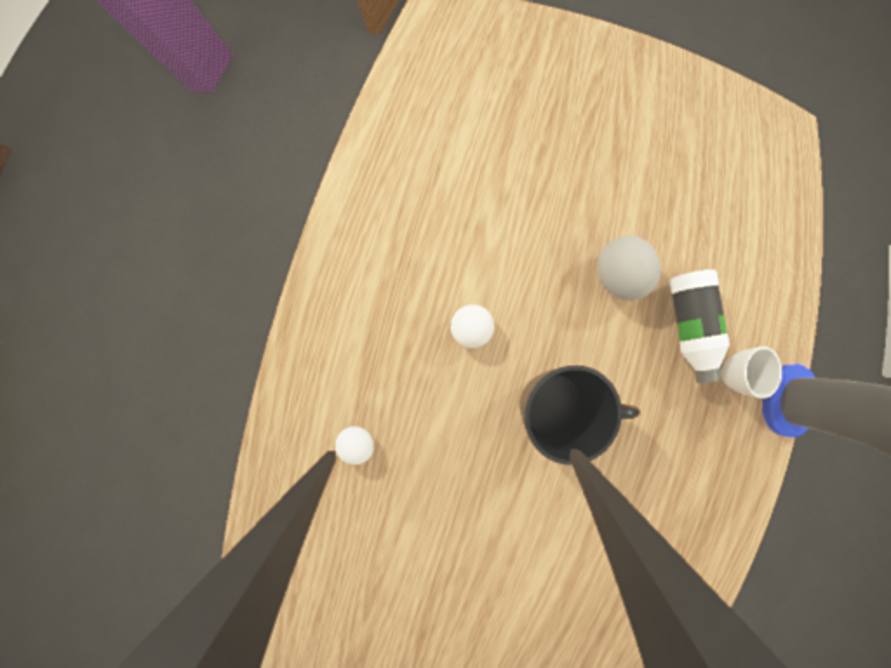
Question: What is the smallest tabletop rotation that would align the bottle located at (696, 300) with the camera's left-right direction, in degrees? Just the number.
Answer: 82

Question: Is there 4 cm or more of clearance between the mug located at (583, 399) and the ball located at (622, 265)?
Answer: yes

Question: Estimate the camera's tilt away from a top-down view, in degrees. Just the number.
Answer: 7

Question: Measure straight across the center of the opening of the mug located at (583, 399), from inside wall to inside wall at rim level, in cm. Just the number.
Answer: 7

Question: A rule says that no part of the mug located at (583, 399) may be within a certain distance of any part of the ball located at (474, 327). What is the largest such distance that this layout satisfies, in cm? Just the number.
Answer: 6

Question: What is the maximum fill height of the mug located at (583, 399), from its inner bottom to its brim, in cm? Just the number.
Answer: 10

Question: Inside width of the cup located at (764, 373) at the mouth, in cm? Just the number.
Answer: 5

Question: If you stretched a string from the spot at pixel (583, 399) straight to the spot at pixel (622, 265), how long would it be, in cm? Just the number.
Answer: 14

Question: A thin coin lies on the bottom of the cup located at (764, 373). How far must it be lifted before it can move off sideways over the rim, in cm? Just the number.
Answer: 6

